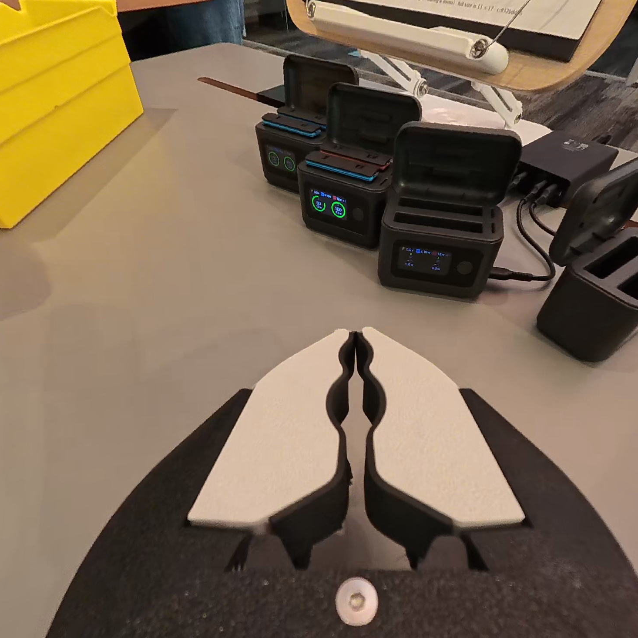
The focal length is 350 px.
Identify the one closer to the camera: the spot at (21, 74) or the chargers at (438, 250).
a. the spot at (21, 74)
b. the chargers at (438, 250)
b
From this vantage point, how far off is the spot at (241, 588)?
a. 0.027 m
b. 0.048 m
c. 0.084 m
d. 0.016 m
b
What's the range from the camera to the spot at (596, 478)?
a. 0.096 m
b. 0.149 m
b
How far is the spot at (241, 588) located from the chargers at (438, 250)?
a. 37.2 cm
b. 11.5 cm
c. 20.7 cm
c
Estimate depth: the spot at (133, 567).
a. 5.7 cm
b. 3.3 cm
a
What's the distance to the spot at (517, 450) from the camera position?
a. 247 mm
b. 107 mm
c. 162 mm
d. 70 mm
d
